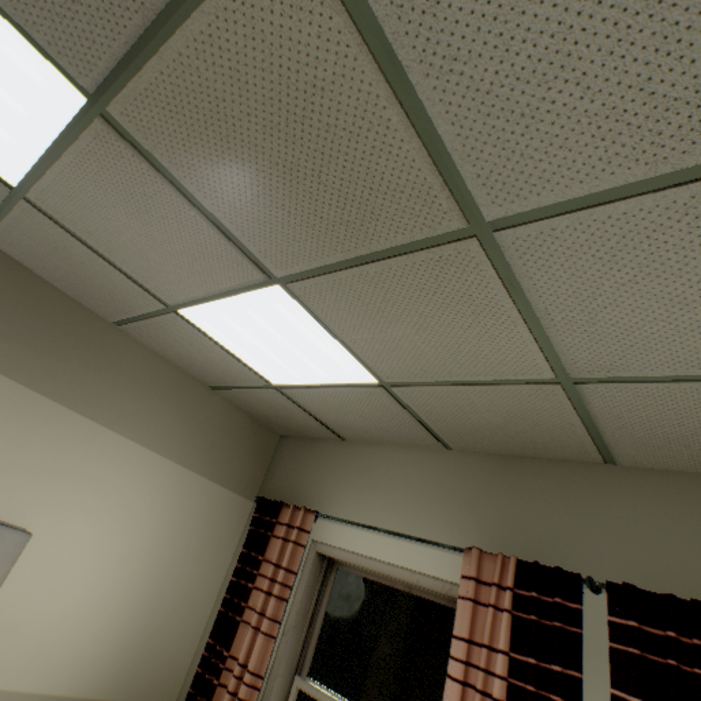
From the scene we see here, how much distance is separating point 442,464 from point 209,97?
9.33 feet

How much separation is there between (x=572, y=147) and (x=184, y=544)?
382 cm

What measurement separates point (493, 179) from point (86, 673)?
3930mm

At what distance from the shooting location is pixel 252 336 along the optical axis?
268cm

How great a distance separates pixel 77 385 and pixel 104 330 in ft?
1.47

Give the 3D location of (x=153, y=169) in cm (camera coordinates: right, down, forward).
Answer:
(-79, -72, 165)

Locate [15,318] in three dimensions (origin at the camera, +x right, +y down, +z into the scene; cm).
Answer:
(-225, -22, 275)

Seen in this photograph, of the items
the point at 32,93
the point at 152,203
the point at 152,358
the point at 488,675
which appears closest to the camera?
the point at 32,93

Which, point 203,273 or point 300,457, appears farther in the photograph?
point 300,457

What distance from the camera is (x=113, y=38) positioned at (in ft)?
3.97

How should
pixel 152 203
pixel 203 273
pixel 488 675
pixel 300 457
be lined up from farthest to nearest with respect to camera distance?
pixel 300 457 → pixel 488 675 → pixel 203 273 → pixel 152 203

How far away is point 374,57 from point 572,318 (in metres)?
1.18

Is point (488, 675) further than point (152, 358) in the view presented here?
No

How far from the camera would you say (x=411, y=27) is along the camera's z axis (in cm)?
100

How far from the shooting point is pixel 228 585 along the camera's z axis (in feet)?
11.8

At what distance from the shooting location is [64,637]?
2.91 meters

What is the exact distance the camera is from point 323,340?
96.6 inches

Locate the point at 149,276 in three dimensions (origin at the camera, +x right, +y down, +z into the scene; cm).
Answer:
(-117, -43, 241)

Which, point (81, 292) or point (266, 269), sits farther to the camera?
point (81, 292)

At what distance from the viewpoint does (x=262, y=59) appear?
1.15 m

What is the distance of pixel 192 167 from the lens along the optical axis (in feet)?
5.17

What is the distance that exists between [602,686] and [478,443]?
131cm

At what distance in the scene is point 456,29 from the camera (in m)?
0.98
